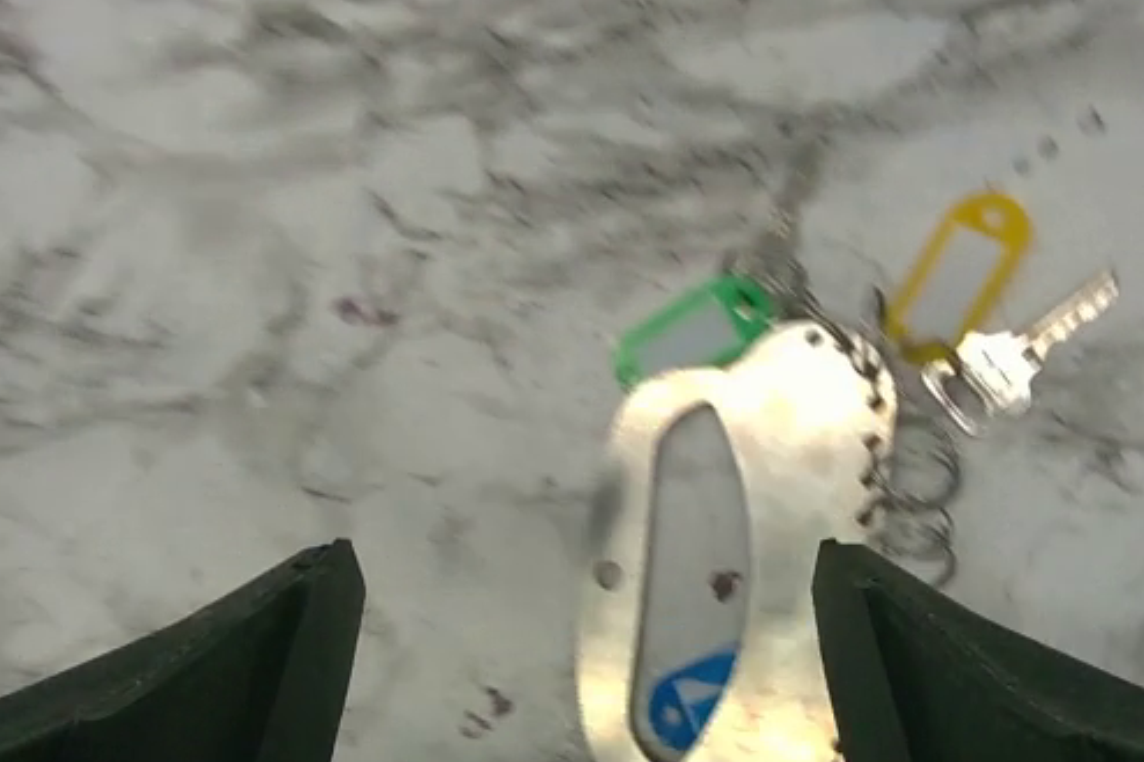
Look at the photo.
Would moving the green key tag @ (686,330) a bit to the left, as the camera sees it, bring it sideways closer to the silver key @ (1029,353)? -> no
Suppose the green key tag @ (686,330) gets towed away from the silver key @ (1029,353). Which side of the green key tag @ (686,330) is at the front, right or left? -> left
